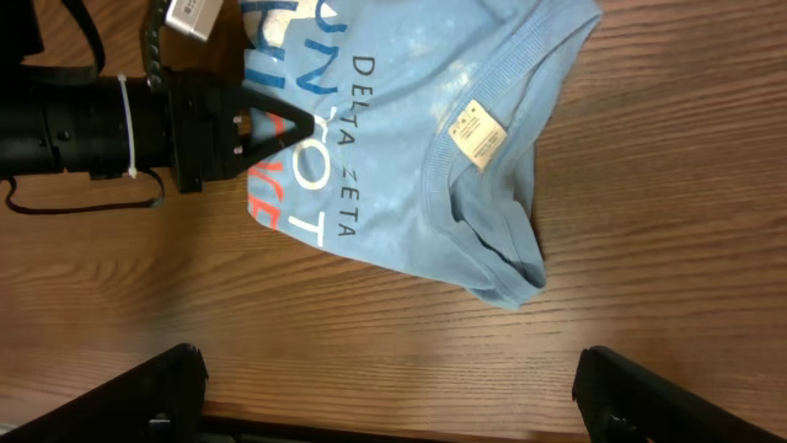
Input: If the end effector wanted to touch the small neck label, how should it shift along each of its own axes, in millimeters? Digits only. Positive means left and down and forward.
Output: -57, -12, 199
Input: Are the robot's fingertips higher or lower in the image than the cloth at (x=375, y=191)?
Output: lower
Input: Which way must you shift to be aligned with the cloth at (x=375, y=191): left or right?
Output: left
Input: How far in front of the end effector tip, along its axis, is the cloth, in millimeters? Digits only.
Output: 212
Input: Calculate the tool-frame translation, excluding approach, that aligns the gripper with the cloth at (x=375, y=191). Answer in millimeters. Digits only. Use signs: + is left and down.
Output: 12, 35
